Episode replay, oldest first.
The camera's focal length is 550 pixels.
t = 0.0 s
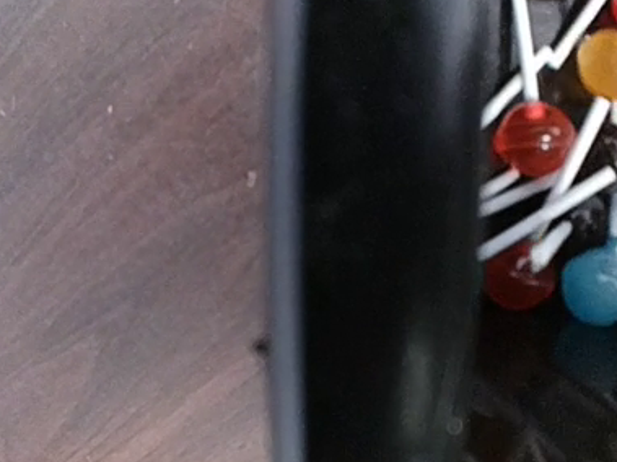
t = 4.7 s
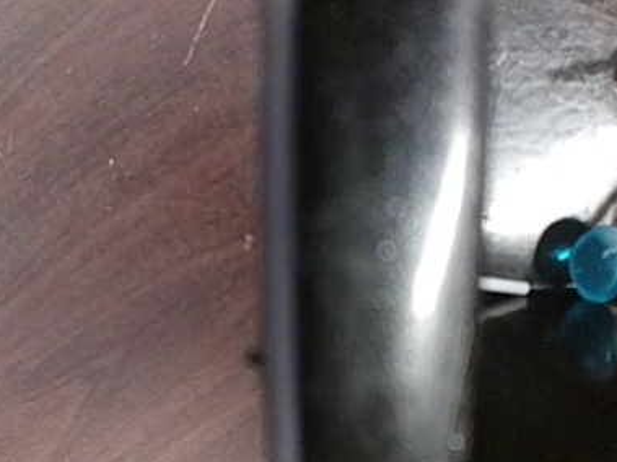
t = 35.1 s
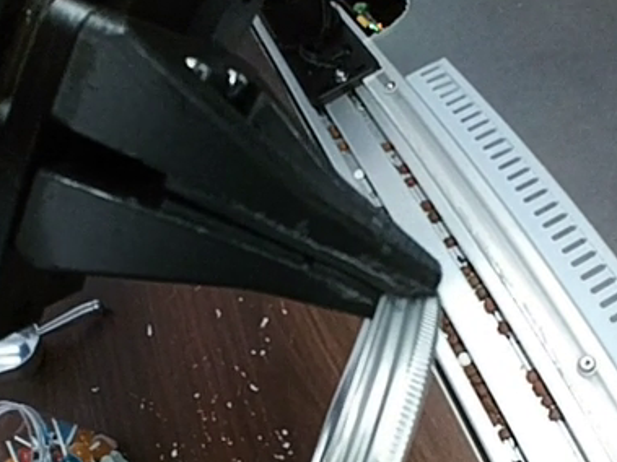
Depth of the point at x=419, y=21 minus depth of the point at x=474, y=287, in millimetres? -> 147 mm
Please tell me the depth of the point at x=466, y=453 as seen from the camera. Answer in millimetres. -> 280 mm
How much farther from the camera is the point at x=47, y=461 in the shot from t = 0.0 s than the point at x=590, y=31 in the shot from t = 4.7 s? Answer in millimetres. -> 44 mm
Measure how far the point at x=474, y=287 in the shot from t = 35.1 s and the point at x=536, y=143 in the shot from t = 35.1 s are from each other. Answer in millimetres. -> 117 mm
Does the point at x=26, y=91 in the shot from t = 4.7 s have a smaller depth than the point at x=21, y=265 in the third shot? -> no
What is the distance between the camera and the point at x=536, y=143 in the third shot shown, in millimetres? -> 363 mm
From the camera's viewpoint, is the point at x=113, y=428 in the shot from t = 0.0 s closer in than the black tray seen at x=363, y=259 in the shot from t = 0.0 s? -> no
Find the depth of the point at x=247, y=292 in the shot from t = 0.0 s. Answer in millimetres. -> 155 mm
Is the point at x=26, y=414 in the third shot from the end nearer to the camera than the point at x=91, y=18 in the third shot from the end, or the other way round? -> the point at x=91, y=18 in the third shot from the end
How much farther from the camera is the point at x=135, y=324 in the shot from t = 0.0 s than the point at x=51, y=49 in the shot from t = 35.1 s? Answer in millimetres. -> 79 mm
